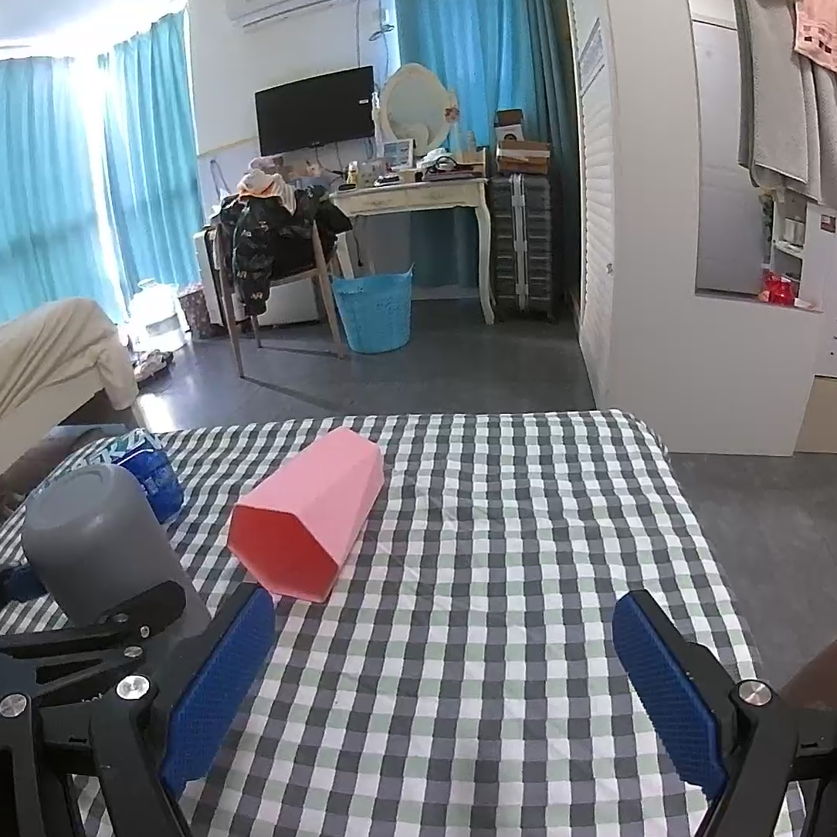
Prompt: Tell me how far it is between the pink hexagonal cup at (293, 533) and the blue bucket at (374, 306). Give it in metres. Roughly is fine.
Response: 1.81 m

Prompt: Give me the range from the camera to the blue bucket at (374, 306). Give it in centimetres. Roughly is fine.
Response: 188 cm

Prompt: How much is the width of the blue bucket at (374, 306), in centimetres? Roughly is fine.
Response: 29 cm

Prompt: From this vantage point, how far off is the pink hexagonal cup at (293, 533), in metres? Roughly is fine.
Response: 0.22 m

